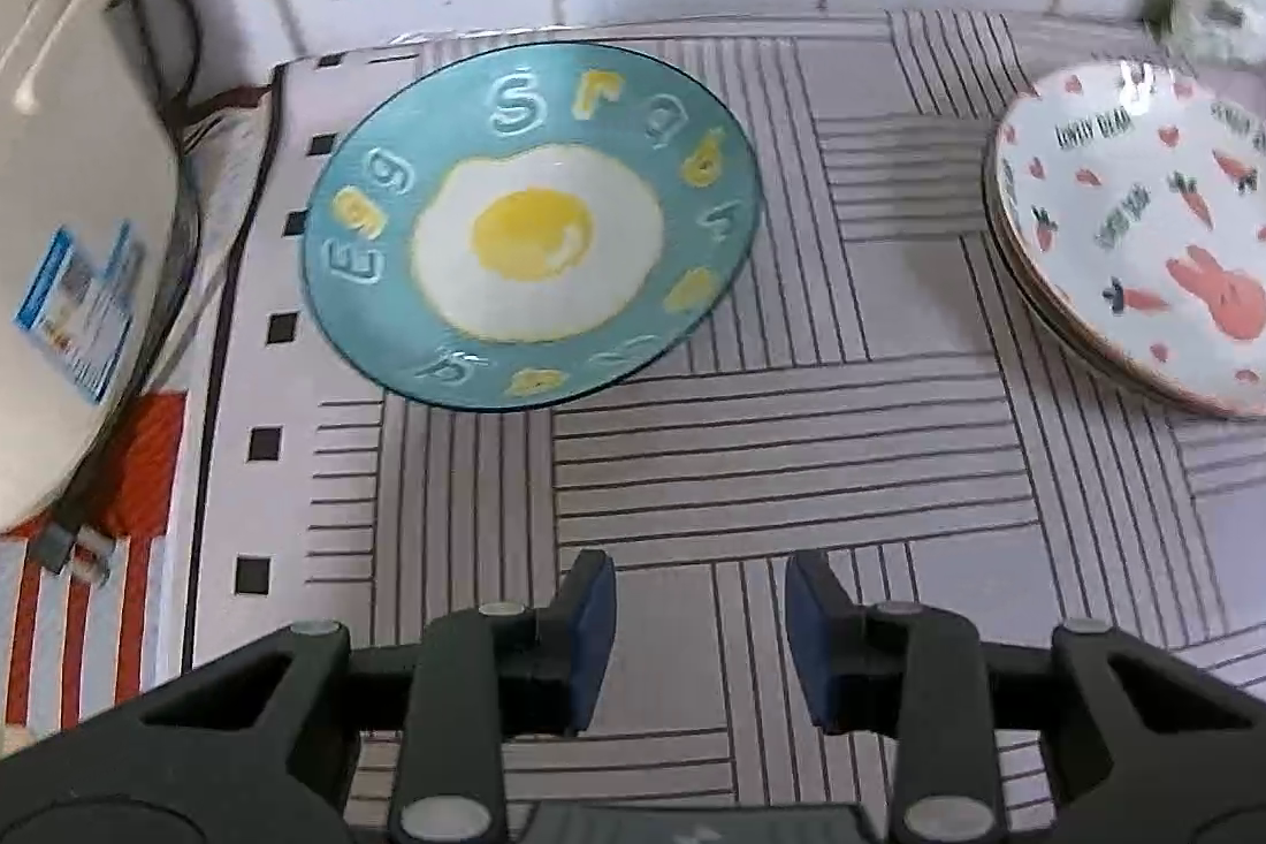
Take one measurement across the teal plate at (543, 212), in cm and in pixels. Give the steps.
True size ≈ 19.8 cm
Edge pixels: (308, 298), (751, 150)
Size in the image = √((751 - 308)² + (298 - 150)²) = 467 px
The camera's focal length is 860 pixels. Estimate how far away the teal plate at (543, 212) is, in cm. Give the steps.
Distance from the camera = focal length × true size / size in the image = 860 × 19.8 / 467 = 36.5 cm
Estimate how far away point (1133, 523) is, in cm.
30.3
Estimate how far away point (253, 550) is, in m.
0.302
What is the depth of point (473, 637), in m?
0.092
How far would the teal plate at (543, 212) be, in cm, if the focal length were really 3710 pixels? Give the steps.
Distance from the camera = focal length × true size / size in the image = 3710 × 19.8 / 467 = 157.3 cm
